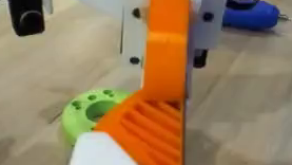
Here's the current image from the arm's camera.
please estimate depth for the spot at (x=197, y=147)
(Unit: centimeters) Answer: Roughly 39.9cm.
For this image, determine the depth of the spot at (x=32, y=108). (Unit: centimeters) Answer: Somewhere near 46.6cm.
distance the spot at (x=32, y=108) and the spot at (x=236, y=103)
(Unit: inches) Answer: Straight line: 9.6in.
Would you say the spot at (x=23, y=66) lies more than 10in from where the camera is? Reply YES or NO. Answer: YES
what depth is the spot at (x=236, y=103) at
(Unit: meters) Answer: The depth is 0.456m.
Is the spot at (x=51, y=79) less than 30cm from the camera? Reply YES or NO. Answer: NO
